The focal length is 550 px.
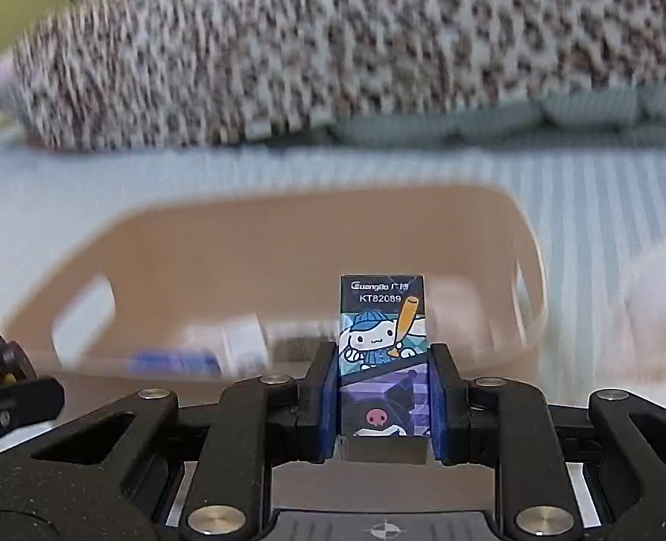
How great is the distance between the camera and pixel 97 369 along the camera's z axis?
0.230m

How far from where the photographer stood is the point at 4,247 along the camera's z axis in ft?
2.045

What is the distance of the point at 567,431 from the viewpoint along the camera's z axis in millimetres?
84

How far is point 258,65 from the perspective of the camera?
0.725m

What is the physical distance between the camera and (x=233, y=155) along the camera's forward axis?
0.787m

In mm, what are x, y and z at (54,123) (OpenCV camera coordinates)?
(-507, -253, 889)

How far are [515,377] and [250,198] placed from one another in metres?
0.256

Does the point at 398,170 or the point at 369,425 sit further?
the point at 398,170

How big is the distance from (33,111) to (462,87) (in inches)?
30.06

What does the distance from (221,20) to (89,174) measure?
0.322 meters

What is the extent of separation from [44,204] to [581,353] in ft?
2.364

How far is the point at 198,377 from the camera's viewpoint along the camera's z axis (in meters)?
0.199

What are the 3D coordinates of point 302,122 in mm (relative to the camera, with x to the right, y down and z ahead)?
(-45, -204, 752)

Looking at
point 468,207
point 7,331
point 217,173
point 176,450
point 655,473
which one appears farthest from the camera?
point 217,173

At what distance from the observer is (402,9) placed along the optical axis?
2.059ft

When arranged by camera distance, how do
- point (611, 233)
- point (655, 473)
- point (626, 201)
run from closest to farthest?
point (655, 473), point (611, 233), point (626, 201)

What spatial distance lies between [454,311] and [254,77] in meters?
0.540

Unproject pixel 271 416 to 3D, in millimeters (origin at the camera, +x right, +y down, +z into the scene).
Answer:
(-11, 25, 95)

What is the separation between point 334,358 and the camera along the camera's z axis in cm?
12.1

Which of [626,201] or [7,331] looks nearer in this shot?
[7,331]

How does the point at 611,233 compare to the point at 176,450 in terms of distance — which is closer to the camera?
the point at 176,450

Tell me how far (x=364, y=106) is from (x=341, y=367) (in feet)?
2.092

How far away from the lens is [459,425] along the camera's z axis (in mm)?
91
